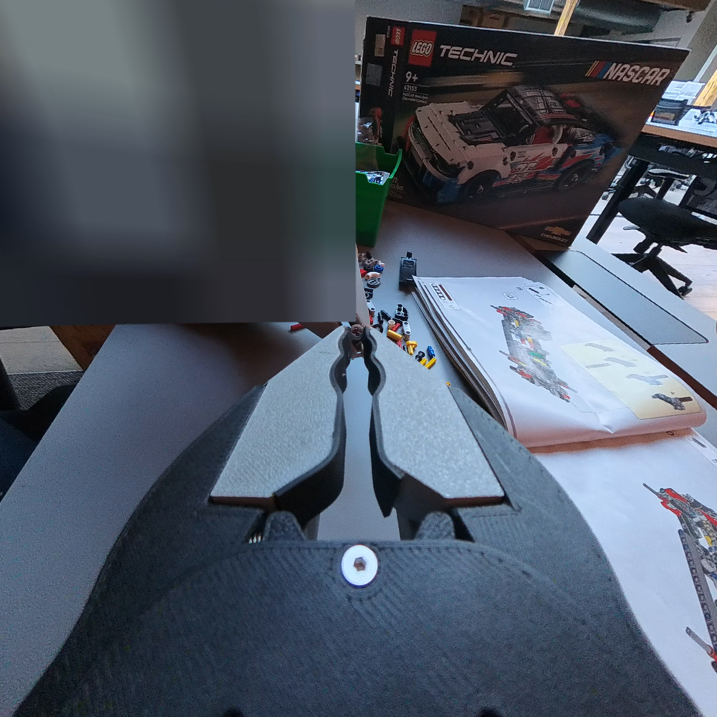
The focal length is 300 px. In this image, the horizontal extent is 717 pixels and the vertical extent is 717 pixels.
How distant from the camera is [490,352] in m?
0.296

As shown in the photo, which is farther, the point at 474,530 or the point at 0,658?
the point at 0,658

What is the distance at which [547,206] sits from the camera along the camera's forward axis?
544 millimetres

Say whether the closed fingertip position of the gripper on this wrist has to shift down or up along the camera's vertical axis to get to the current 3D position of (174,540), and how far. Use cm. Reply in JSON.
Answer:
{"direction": "down", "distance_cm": 4.8}

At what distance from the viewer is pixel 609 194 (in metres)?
3.556

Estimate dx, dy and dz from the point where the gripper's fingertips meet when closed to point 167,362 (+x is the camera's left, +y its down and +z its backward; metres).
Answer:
(0.170, 0.018, -0.115)

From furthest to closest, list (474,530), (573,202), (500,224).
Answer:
(500,224)
(573,202)
(474,530)

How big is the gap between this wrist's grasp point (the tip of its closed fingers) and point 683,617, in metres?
0.243

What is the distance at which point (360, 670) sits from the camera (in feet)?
0.129

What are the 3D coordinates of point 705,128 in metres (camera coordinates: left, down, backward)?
(-3.331, -2.207, -2.884)

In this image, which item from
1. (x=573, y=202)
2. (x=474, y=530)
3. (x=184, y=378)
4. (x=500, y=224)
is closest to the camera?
(x=474, y=530)

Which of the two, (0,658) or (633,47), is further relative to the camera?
(633,47)

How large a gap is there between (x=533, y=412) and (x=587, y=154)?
498mm

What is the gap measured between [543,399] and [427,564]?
0.249m

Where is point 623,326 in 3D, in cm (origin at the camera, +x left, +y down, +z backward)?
(-34.7, -4.1, -39.4)

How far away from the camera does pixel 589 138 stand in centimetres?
47.0

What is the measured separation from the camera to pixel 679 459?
24.4cm

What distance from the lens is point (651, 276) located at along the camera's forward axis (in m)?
2.143

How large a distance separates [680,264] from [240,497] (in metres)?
3.577

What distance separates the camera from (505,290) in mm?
414

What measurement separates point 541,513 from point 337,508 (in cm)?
15.7

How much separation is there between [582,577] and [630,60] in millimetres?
657

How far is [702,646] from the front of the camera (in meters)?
0.160

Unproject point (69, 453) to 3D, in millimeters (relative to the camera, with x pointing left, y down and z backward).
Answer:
(194, 64, -202)

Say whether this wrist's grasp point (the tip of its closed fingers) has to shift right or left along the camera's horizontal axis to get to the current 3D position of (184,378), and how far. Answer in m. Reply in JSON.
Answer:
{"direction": "left", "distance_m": 0.148}

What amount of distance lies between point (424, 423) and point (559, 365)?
28.3cm
